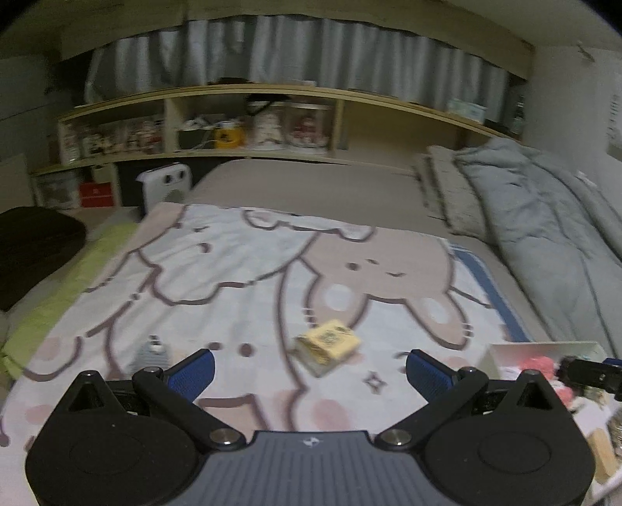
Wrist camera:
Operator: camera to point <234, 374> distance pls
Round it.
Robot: Maybe 32cm.
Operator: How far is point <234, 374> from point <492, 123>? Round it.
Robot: 148cm
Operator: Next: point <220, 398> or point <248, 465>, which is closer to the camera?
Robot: Point <248, 465>.
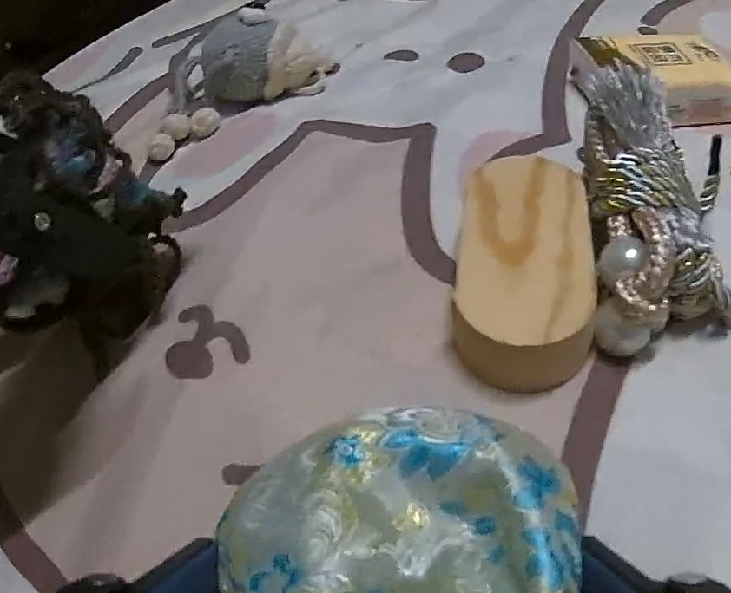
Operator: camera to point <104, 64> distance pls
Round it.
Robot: Maybe 41cm.
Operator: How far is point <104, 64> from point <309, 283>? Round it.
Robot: 29cm
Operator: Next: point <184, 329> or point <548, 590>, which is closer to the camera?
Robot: Point <548, 590>.
